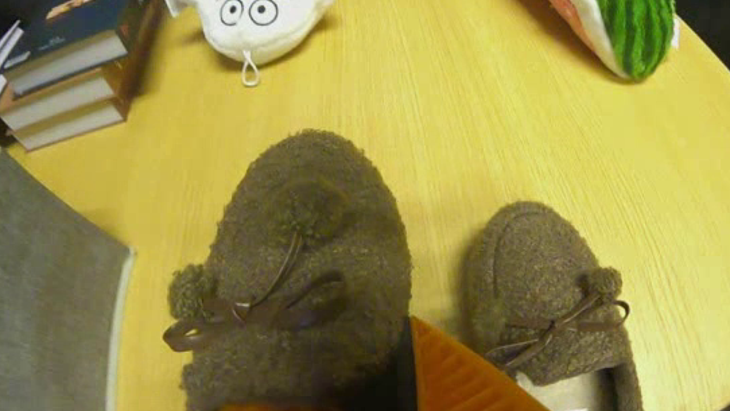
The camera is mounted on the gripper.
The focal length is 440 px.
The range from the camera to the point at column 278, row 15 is 40.0 centimetres.
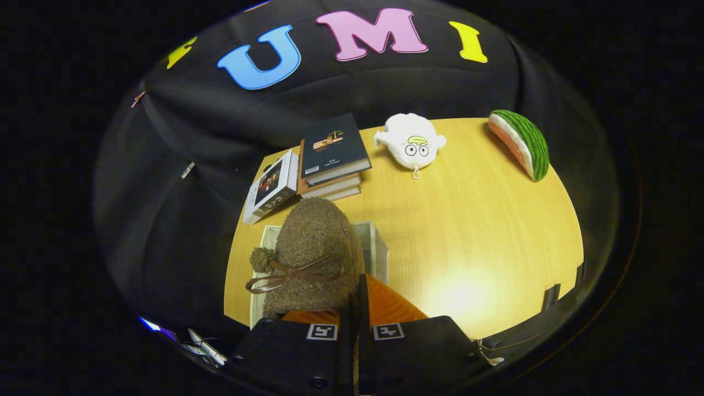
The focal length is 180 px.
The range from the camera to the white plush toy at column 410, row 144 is 42.0 centimetres.
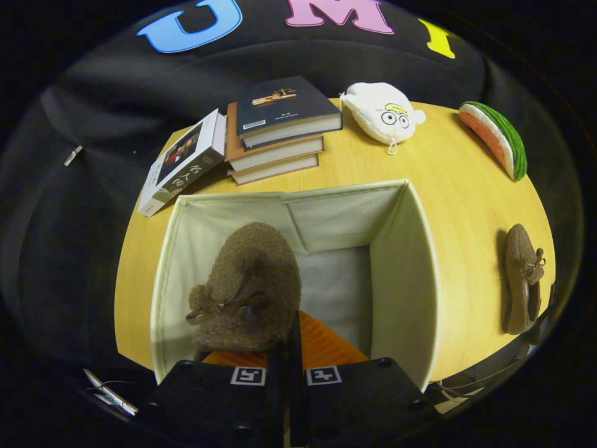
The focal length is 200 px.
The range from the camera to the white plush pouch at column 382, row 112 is 31.4 centimetres.
